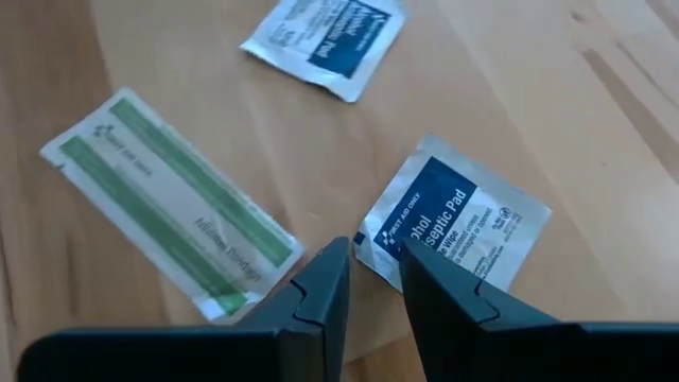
Q1. right of the claw: the strip located at (175, 201)?
A1. no

Q2. How far does the arm still need to advance before the fingertips are even with the strip located at (175, 201)? No need to be exact.
A2. approximately 1 centimeter

